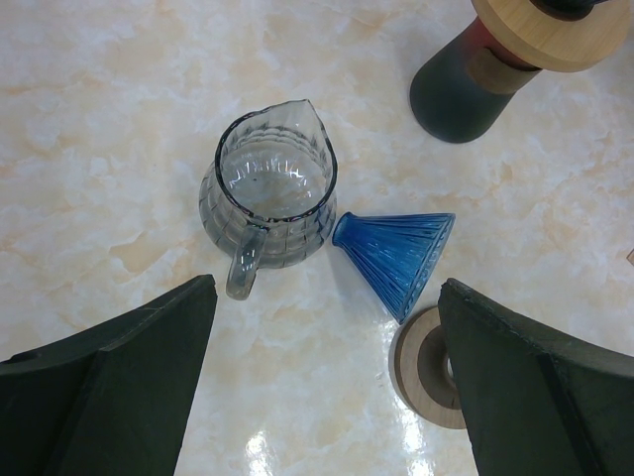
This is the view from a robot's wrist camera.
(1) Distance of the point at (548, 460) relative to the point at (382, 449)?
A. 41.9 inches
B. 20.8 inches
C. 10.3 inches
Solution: C
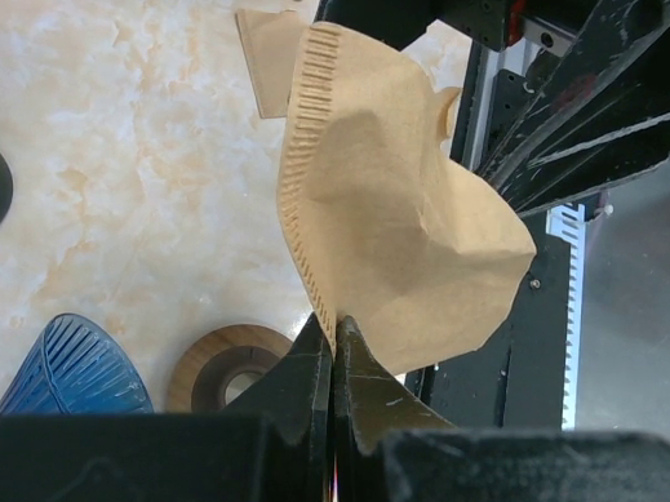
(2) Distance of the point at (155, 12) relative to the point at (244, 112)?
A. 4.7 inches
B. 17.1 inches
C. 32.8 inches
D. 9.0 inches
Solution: A
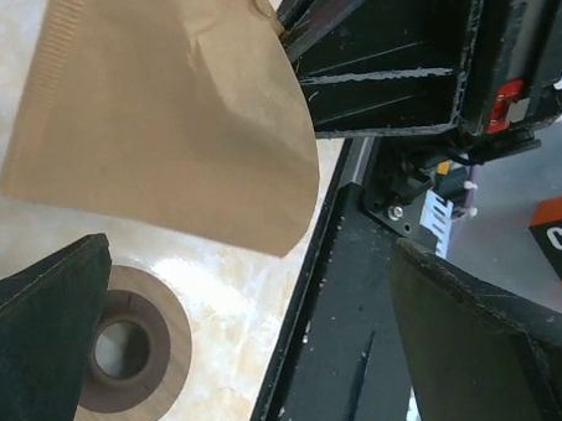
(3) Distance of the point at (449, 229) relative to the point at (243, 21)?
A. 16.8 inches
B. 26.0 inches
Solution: A
